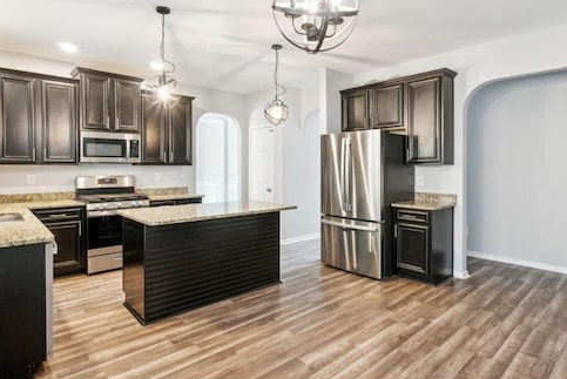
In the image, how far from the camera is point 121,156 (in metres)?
4.76

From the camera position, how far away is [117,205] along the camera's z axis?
453 cm

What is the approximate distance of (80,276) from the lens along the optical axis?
4.33m

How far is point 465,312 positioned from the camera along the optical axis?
3.33 meters

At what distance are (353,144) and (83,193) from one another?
3.72m

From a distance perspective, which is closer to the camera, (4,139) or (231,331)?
(231,331)

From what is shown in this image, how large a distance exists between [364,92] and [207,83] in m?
2.70

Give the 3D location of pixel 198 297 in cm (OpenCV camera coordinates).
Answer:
(-81, 102, 335)

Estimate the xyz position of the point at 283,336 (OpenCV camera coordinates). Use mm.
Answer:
(-2, 1170, 2845)

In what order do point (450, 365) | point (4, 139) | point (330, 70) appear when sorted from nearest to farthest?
point (450, 365)
point (4, 139)
point (330, 70)

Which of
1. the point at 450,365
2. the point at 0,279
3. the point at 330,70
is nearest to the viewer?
the point at 0,279

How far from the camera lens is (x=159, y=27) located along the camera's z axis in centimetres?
352

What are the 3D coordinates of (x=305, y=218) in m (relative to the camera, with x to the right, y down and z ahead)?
(0.41, 0.53, 6.45)

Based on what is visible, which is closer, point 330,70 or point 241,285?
point 241,285

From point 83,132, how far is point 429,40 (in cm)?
440

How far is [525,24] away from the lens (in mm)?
3484

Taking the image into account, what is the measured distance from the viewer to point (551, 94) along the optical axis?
4481 millimetres

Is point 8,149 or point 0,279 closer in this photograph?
point 0,279

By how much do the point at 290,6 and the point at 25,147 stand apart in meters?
3.96

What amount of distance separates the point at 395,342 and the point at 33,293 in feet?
8.39

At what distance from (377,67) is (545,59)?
199 cm

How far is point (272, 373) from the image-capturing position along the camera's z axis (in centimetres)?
234

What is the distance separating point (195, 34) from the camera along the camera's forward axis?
3704 millimetres
